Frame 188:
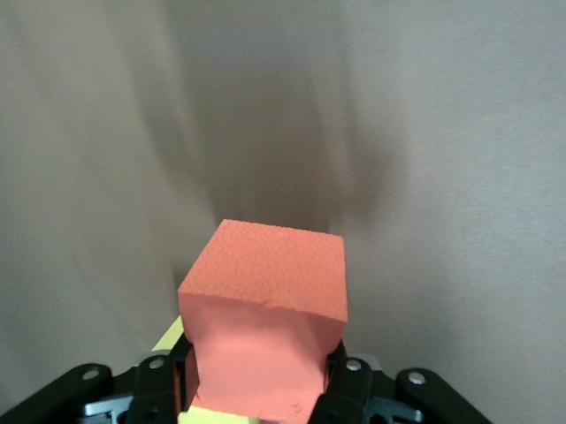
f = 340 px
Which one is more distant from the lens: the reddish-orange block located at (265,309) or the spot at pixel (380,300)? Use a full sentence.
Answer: Looking at the reddish-orange block located at (265,309) and the spot at pixel (380,300), the one further back is the spot at pixel (380,300).
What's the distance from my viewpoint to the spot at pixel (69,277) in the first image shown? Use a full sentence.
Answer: The depth of the spot at pixel (69,277) in the first image shown is 29.0 cm.
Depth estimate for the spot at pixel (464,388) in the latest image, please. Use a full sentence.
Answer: The z-distance from the camera to the spot at pixel (464,388) in the latest image is 20.2 cm.
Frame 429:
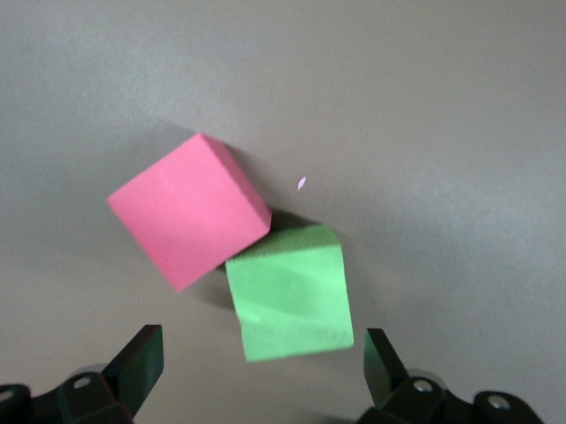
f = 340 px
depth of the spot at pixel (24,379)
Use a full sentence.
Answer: Relative to the camera, the spot at pixel (24,379) sits at a depth of 24.9 cm.
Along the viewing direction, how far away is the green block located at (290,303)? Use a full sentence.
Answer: Relative to the camera, the green block located at (290,303) sits at a depth of 18.1 cm.
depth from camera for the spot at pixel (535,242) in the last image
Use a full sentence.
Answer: The distance between the lens and the spot at pixel (535,242) in the last image is 24.2 cm.
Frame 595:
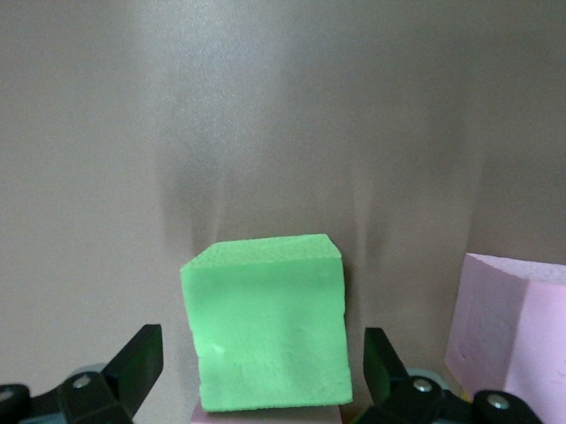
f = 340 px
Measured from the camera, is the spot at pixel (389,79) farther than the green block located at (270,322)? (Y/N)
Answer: Y.
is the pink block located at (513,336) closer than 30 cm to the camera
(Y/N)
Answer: Y.
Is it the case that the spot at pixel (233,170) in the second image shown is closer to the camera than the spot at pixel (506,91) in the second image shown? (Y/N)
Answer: Y.
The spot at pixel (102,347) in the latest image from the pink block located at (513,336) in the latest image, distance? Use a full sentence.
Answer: The Euclidean distance from the spot at pixel (102,347) in the latest image to the pink block located at (513,336) in the latest image measures 20.2 cm.
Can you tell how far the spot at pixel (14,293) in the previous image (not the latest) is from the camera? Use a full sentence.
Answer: The distance from the camera to the spot at pixel (14,293) in the previous image (not the latest) is 23.8 cm.
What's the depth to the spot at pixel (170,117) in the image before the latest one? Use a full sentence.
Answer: The spot at pixel (170,117) in the image before the latest one is at a depth of 22.2 cm.
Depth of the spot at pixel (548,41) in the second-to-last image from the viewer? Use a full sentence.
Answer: The camera's distance to the spot at pixel (548,41) in the second-to-last image comes out to 22.0 cm.
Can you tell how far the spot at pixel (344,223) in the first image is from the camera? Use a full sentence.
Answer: The camera is separated from the spot at pixel (344,223) in the first image by 19.0 cm.
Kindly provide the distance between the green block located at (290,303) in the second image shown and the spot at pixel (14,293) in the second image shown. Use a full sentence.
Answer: Taking depth into account, the green block located at (290,303) in the second image shown and the spot at pixel (14,293) in the second image shown are 20.2 cm apart.
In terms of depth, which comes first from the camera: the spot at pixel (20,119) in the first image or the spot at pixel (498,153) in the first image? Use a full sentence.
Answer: Comparing how far the spot at pixel (20,119) in the first image and the spot at pixel (498,153) in the first image are from the camera, the nearer is the spot at pixel (498,153) in the first image.
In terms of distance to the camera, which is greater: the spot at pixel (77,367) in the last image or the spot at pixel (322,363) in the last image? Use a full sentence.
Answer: Of the two, the spot at pixel (77,367) in the last image and the spot at pixel (322,363) in the last image, the farther is the spot at pixel (77,367) in the last image.
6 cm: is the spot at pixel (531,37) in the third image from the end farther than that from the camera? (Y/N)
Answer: Y.
